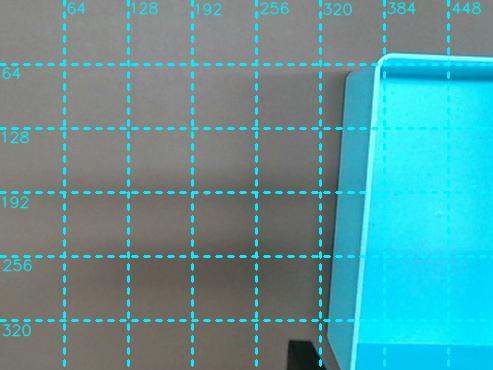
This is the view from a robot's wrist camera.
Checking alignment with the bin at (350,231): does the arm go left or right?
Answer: The bin at (350,231) is positioned to the gripper's right.
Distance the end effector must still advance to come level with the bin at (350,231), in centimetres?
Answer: The along-axis distance from the fingertips to the bin at (350,231) works out to 32.0 cm.
